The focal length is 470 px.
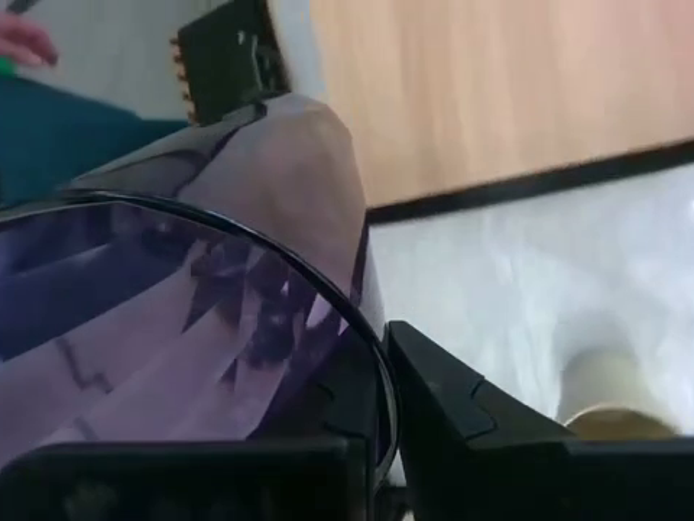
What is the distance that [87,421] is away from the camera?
0.427ft

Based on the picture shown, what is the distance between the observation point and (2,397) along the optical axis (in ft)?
0.40

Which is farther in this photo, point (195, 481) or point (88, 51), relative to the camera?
point (88, 51)

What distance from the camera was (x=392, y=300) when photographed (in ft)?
1.49

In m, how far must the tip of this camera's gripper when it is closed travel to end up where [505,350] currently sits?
0.34

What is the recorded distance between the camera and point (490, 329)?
422mm

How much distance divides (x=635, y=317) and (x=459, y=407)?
379 mm

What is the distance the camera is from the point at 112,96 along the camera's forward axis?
1624mm

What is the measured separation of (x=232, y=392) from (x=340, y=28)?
0.981 ft

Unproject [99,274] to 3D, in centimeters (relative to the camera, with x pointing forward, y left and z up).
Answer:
(13.0, 6.9, -0.4)

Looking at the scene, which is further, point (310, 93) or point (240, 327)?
point (310, 93)

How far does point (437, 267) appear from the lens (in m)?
0.43

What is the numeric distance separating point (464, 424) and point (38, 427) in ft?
0.39

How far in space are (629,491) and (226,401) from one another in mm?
120

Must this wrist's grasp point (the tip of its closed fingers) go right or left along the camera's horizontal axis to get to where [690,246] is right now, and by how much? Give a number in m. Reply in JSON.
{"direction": "right", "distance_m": 0.251}

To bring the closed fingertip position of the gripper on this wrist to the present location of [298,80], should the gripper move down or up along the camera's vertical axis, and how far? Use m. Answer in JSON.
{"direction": "up", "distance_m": 0.195}

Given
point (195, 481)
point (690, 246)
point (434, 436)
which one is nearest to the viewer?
point (195, 481)

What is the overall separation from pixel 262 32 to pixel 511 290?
337mm

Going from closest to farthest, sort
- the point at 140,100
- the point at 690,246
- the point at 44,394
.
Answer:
the point at 44,394, the point at 690,246, the point at 140,100

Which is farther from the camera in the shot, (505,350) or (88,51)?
(88,51)

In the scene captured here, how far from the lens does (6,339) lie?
122mm

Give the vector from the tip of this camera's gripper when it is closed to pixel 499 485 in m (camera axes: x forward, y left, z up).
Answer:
(-0.063, -0.004, -0.004)

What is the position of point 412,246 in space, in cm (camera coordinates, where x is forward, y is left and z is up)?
(44.0, -6.2, 1.3)

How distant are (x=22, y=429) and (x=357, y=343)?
9.8cm

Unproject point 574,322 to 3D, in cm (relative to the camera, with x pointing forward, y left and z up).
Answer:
(39.4, -19.2, -5.2)

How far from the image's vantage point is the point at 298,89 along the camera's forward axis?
0.46 metres

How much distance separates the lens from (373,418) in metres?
0.07
